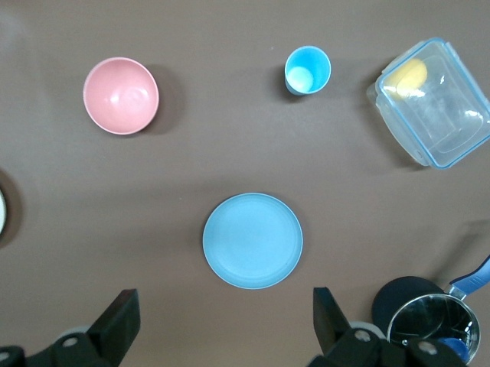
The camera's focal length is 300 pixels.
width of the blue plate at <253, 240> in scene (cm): 21
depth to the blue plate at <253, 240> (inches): 24
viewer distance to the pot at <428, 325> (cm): 60
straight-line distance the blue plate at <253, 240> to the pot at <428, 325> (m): 0.40
